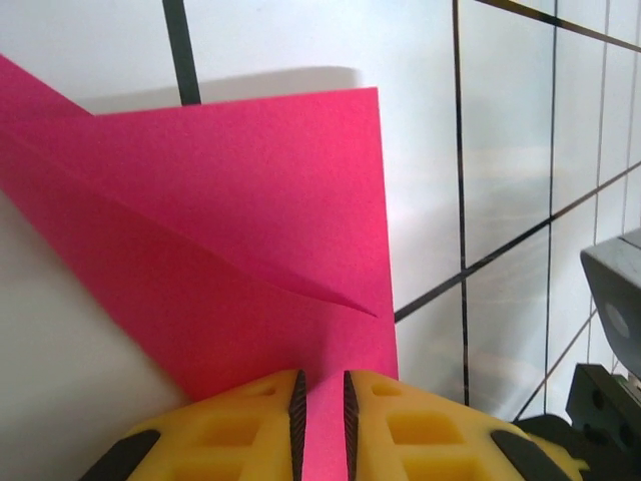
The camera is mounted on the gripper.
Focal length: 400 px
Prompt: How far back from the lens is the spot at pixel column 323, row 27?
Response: 3.6 inches

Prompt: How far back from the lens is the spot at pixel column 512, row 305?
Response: 7.6 inches

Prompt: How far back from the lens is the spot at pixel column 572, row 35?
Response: 8.4 inches

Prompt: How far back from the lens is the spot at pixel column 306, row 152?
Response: 3.4 inches

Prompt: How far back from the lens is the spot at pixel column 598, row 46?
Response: 9.8 inches

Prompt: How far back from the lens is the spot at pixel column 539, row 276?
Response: 8.5 inches

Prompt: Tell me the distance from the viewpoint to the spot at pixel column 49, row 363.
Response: 2.4 inches

